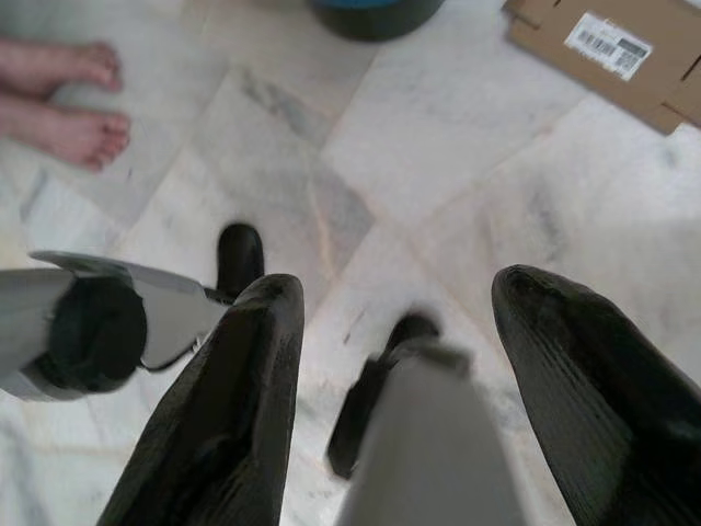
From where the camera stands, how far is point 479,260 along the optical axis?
62.0cm

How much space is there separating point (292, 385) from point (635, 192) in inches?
25.44

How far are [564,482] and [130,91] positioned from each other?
806mm

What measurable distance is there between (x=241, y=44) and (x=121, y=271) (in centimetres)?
47.1

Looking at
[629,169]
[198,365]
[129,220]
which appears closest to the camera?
[198,365]

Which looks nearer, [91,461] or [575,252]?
[575,252]

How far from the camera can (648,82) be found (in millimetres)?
565

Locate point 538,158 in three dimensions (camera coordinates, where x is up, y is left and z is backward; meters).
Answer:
(0.136, -0.257, -0.604)

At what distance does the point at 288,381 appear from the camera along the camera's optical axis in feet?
0.260

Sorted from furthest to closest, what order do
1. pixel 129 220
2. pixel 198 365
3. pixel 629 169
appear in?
1. pixel 129 220
2. pixel 629 169
3. pixel 198 365

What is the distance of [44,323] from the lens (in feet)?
0.932

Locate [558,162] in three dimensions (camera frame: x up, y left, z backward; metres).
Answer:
(0.129, -0.282, -0.600)

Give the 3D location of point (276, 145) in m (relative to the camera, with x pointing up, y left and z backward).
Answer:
(0.169, 0.111, -0.666)

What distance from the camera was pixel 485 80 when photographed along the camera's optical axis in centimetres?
60.9

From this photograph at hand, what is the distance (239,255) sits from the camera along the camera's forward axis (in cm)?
63.8

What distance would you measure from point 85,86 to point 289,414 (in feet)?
2.709

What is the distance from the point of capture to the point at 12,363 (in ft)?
0.899

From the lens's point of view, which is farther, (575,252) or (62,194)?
(62,194)

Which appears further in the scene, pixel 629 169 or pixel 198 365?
pixel 629 169

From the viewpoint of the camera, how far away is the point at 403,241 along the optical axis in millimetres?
635

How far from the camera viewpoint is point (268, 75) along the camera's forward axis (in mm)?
666

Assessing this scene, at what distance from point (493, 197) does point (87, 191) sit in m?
0.642

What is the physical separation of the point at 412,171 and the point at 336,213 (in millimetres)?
124
